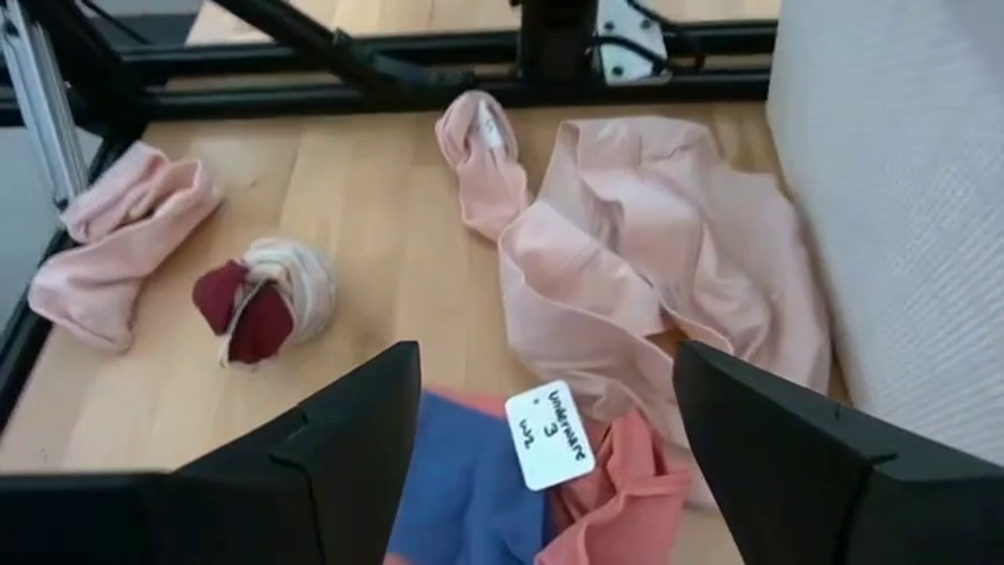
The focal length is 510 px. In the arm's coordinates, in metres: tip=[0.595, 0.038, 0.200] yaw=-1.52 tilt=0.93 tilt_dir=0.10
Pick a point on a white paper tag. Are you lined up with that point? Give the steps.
White paper tag: pixel (542, 413)
Where the gripper would land if it went straight down: (545, 500)
Error right in the picture ≈ 0.000 m
Error up in the picture ≈ 0.042 m
Picture right, in the arm's axes = (cos(yaw), sin(yaw)) = (cos(-1.52), sin(-1.52)) = (0.051, -0.999)
Picture up, in the arm's axes = (-sin(yaw), cos(yaw)) = (0.999, 0.051)
Move = error right × picture right + error up × picture up = 0.000 × (0.051, -0.999) + 0.042 × (0.999, 0.051) = (0.042, 0.002) m
Goal = tip + move = (0.595, 0.038) + (0.042, 0.002) = (0.637, 0.040) m
Length of the move = √(0.042² + 0.002²) = 0.042 m
Lined up (within 0.02 m)? 0.042 ≥ 0.02, so no
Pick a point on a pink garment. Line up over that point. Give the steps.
Pink garment: pixel (134, 217)
Where the gripper would land if it went straight down: (545, 500)
Error right in the picture ≈ -0.283 m
Error up in the picture ≈ 0.190 m
Picture right, in the arm's axes = (cos(yaw), sin(yaw)) = (cos(-1.52), sin(-1.52)) = (0.051, -0.999)
Picture up, in the arm's axes = (-sin(yaw), cos(yaw)) = (0.999, 0.051)
Move = error right × picture right + error up × picture up = -0.283 × (0.051, -0.999) + 0.190 × (0.999, 0.051) = (0.175, 0.292) m
Goal = tip + move = (0.595, 0.038) + (0.175, 0.292) = (0.770, 0.330) m
Length of the move = √(0.175² + 0.292²) = 0.340 m
Lined up before moving (within 0.02 m)? 0.340 ≥ 0.02, so no
